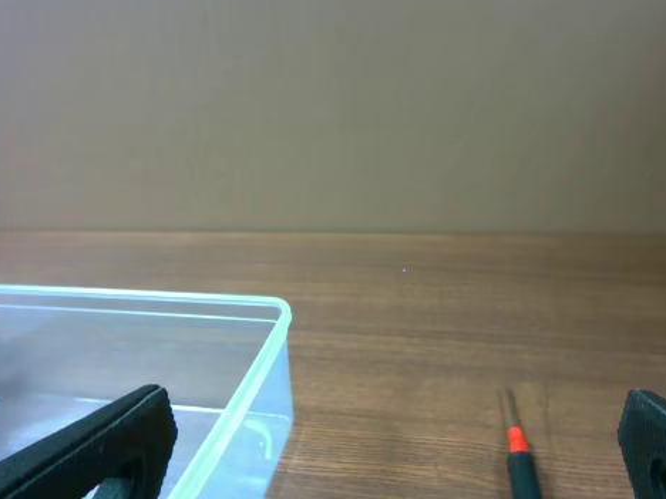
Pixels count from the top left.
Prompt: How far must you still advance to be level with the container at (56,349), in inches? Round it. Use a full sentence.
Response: The fingertips would come level with the container at (56,349) after a forward move of 9 in.

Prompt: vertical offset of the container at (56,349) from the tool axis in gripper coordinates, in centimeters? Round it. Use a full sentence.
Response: For the arm to point straight at the container at (56,349), its up/down shift in the end effector's frame is 16 cm down.

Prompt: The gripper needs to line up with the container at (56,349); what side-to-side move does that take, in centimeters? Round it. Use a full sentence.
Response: The off-center distance of the container at (56,349) from the gripper centerline is 27 cm left.

